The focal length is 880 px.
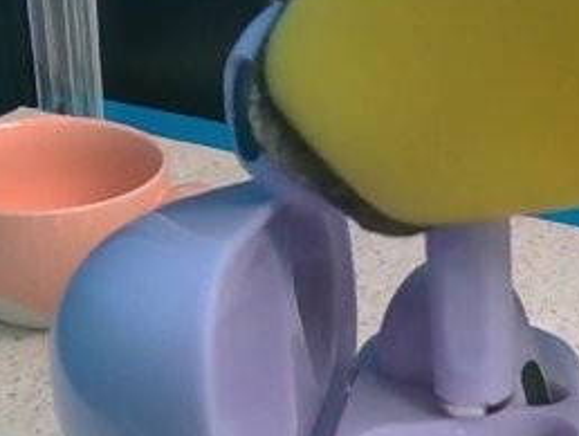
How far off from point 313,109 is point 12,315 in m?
0.423

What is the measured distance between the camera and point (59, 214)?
1.334 ft

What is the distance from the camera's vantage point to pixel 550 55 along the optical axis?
4.2 centimetres

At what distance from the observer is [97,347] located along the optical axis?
0.185 ft

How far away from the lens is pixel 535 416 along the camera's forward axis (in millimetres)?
65

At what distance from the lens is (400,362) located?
7.3cm

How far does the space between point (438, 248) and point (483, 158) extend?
0.77 inches

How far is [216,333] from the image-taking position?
0.179 ft

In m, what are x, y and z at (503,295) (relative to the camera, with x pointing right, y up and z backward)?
(0.017, -0.006, -0.067)

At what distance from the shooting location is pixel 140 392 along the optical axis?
0.054 m

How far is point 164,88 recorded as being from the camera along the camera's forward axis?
76.3cm

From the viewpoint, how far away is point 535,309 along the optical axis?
0.483 metres

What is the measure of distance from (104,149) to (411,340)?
0.441m

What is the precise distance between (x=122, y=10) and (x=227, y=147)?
0.470ft

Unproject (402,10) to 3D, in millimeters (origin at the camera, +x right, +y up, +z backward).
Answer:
(6, 11, -45)

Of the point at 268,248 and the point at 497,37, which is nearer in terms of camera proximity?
the point at 497,37

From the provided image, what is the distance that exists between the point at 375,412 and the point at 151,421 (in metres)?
0.019

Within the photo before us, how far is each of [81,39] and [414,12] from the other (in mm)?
740

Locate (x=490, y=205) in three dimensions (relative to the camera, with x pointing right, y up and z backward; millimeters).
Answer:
(12, 1, -50)
